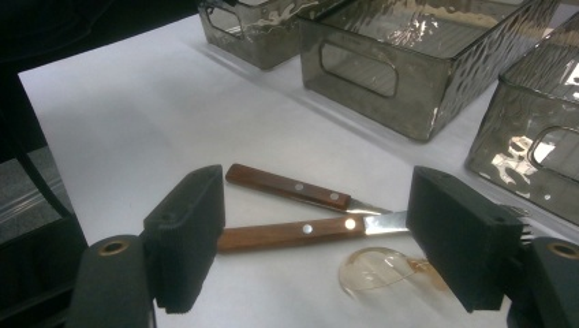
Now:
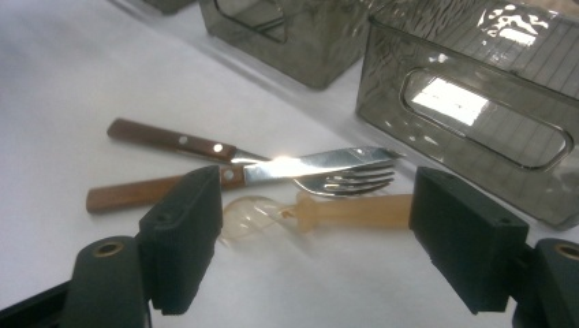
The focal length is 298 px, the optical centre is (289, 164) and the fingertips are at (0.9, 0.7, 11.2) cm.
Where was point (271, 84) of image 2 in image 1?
[372, 135]
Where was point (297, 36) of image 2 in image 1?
[405, 92]
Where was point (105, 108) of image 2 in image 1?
[219, 154]
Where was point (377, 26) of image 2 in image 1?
[508, 85]
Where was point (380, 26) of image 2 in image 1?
[511, 85]
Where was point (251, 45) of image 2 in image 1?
[352, 99]
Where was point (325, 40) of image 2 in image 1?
[436, 96]
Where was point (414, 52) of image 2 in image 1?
[552, 112]
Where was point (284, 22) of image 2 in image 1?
[395, 79]
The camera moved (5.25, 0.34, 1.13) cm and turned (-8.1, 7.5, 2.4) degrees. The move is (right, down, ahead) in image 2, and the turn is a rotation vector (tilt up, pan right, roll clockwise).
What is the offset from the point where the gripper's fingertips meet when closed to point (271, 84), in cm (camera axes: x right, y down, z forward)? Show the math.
In image 1: (372, 135)
Lens distortion: small
Without the rotation = (372, 135) rotated by (8.1, -7.5, -2.4) degrees = (331, 90)
Shift in x = 331 − 271 = 60 px
Pixels from centre = 331 − 289 = 42 px
Depth = (focal length × move right − pixels from centre × move ahead) ÷ shift = (298 × 5.25 − 42 × 1.13) ÷ 60 = (1564.5 − 47.46) ÷ 60 = 1517.04 ÷ 60 = 25.3 cm
Right of the camera = (x − centre x) × depth ÷ focal length = (271 − 289) × 25.3 ÷ 298 = -1.5 cm
Down from the camera = (y − centre y) × depth ÷ focal length = (84 − 164) × 25.3 ÷ 298 = -6.8 cm
From the fingertips = (right, down, depth) − fingertips = (-1.5, -6.8, 25.3) − (0.9, 0.7, 11.2) = (-2.4, -7.5, 14.1) cm
Between the fingers? no
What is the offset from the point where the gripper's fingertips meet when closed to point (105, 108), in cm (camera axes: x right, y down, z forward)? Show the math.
In image 1: (219, 154)
Lens distortion: small
Without the rotation = (219, 154) rotated by (8.1, -7.5, -2.4) degrees = (174, 114)
Shift in x = 174 − 105 = 69 px
Pixels from centre = 174 − 289 = -115 px
Depth = (focal length × move right − pixels from centre × move ahead) ÷ shift = (298 × 5.25 − (-115) × 1.13) ÷ 69 = (1564.5 − (-129.95)) ÷ 69 = 1694.45 ÷ 69 = 24.6 cm
Right of the camera = (x − centre x) × depth ÷ focal length = (105 − 289) × 24.6 ÷ 298 = -15.2 cm
Down from the camera = (y − centre y) × depth ÷ focal length = (108 − 164) × 24.6 ÷ 298 = -4.6 cm
From the fingertips = (right, down, depth) − fingertips = (-15.2, -4.6, 24.6) − (0.9, 0.7, 11.2) = (-16.1, -5.3, 13.4) cm
Between the fingers? no
